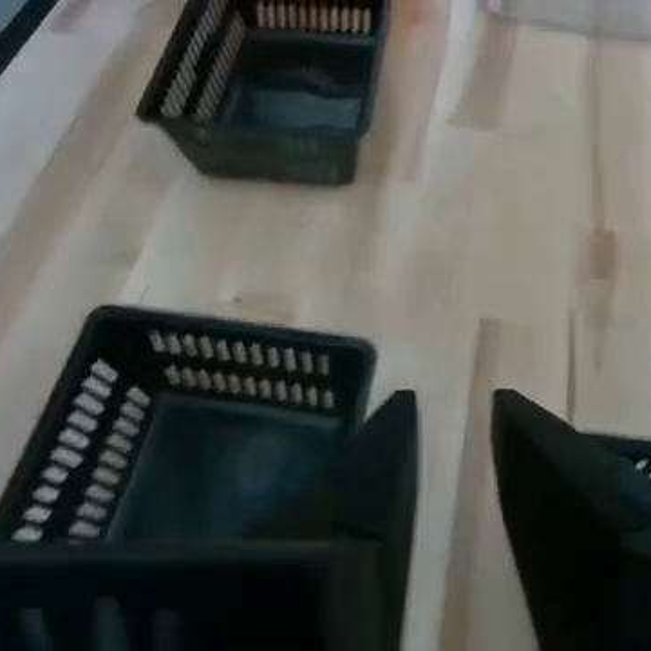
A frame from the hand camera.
The black basket at x=261, y=91 relative to the end effector axis, up/down, as seen from the wrist camera? Report lengths in cm. Leave out the unit. Count down as positive. -6
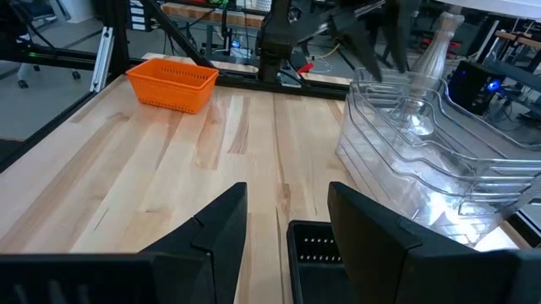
The black basket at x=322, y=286 relative to the end effector axis, up/down, as seen from the wrist camera? Report lengths in cm. Leave out the unit. Count down as positive. +17
